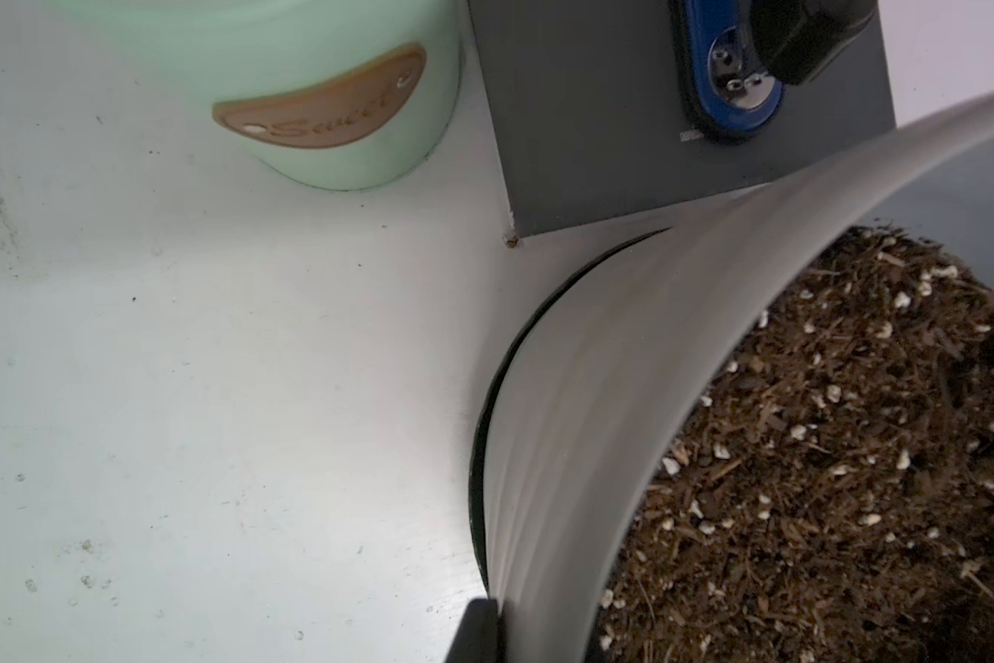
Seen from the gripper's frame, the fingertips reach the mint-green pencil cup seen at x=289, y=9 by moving 44 mm to the left, 98 mm up and 46 mm forward.
